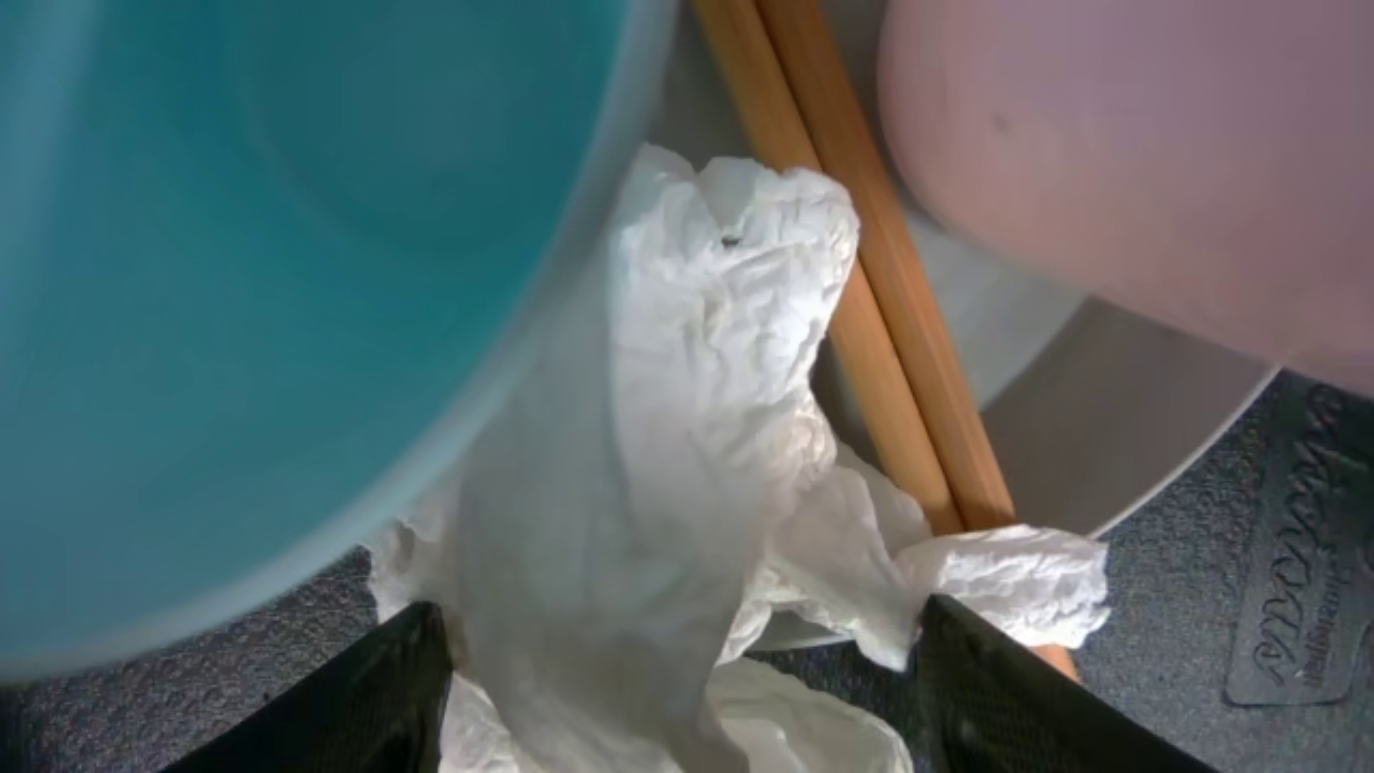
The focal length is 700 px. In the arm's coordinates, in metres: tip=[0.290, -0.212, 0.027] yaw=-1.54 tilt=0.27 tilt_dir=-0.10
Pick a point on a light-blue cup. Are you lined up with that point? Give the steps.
Light-blue cup: at (239, 282)
Going straight down, the gripper lands at: (681, 634)
Gap right in the picture ≈ -0.071 m
Gap up in the picture ≈ 0.046 m
Picture right, in the arm's axes = (cos(yaw), sin(yaw)) = (cos(-1.54), sin(-1.54)) = (0.031, -1.000)
Picture up, in the arm's axes = (-sin(yaw), cos(yaw)) = (1.000, 0.031)
Move = gap right × picture right + gap up × picture up = -0.071 × (0.031, -1.000) + 0.046 × (1.000, 0.031) = (0.044, 0.072) m
Goal = tip + move = (0.290, -0.212) + (0.044, 0.072) = (0.334, -0.140) m
Distance to move = √(0.044² + 0.072²) = 0.084 m
Lined up (within 0.02 m)? 0.084 ≥ 0.02, so no
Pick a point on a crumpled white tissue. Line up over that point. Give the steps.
Crumpled white tissue: at (668, 454)
Going straight down, the gripper lands at: (681, 634)
Gap right in the picture ≈ -0.002 m
Gap up in the picture ≈ 0.027 m
Picture right, in the arm's axes = (cos(yaw), sin(yaw)) = (cos(-1.54), sin(-1.54)) = (0.031, -1.000)
Picture up, in the arm's axes = (-sin(yaw), cos(yaw)) = (1.000, 0.031)
Move = gap right × picture right + gap up × picture up = -0.002 × (0.031, -1.000) + 0.027 × (1.000, 0.031) = (0.027, 0.003) m
Goal = tip + move = (0.290, -0.212) + (0.027, 0.003) = (0.317, -0.209) m
Distance to move = √(0.027² + 0.003²) = 0.027 m
Lined up already (within 0.02 m)? 0.027 ≥ 0.02, so no
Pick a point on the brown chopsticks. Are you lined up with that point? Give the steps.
Brown chopsticks: at (881, 323)
Going straight down, the gripper lands at: (681, 634)
Gap right in the picture ≈ 0.029 m
Gap up in the picture ≈ 0.042 m
Picture right, in the arm's axes = (cos(yaw), sin(yaw)) = (cos(-1.54), sin(-1.54)) = (0.031, -1.000)
Picture up, in the arm's axes = (-sin(yaw), cos(yaw)) = (1.000, 0.031)
Move = gap right × picture right + gap up × picture up = 0.029 × (0.031, -1.000) + 0.042 × (1.000, 0.031) = (0.043, -0.028) m
Goal = tip + move = (0.290, -0.212) + (0.043, -0.028) = (0.333, -0.240) m
Distance to move = √(0.043² + (-0.028)²) = 0.051 m
Lined up (within 0.02 m)? 0.051 ≥ 0.02, so no
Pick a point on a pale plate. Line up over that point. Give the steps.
Pale plate: at (1117, 432)
Going straight down, the gripper lands at: (681, 634)
Gap right in the picture ≈ 0.074 m
Gap up in the picture ≈ 0.023 m
Picture right, in the arm's axes = (cos(yaw), sin(yaw)) = (cos(-1.54), sin(-1.54)) = (0.031, -1.000)
Picture up, in the arm's axes = (-sin(yaw), cos(yaw)) = (1.000, 0.031)
Move = gap right × picture right + gap up × picture up = 0.074 × (0.031, -1.000) + 0.023 × (1.000, 0.031) = (0.025, -0.073) m
Goal = tip + move = (0.290, -0.212) + (0.025, -0.073) = (0.315, -0.285) m
Distance to move = √(0.025² + (-0.073)²) = 0.077 m
Lined up already (within 0.02 m)? 0.077 ≥ 0.02, so no
